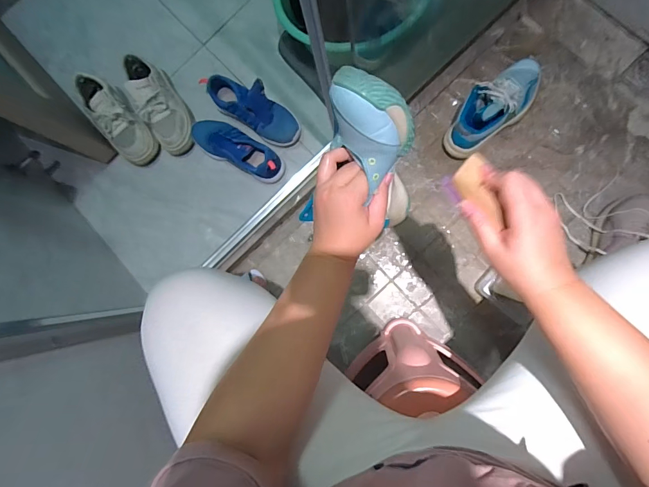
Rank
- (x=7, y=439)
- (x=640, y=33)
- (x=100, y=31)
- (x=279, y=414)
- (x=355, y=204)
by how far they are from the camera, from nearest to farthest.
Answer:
1. (x=279, y=414)
2. (x=355, y=204)
3. (x=7, y=439)
4. (x=640, y=33)
5. (x=100, y=31)

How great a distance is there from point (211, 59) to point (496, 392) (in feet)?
3.519

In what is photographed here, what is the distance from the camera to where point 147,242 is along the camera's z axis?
3.331 feet

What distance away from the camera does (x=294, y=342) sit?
38.0 centimetres

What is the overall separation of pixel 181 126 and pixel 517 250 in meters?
0.916

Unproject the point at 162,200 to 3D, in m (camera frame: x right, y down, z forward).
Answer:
(-0.455, -0.120, 1.039)

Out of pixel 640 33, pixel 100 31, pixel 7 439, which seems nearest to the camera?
pixel 7 439

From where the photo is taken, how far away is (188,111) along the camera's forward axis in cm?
104.1

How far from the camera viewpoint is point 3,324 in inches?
22.86

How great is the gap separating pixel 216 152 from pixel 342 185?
0.647 metres

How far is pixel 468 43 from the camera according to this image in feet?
3.244

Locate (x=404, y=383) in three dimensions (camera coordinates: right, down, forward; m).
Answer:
(0.127, 0.223, 0.588)

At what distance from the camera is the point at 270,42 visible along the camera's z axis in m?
1.041

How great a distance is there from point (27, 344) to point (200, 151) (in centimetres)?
62.6

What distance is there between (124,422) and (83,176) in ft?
2.582

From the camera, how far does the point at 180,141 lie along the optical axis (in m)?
1.009

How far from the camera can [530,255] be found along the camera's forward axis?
360 millimetres

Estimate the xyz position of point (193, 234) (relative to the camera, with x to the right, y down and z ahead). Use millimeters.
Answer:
(-363, -26, 1026)

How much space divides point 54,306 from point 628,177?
55.19 inches

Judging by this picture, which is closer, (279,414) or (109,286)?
(279,414)

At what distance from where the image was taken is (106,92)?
0.965 meters
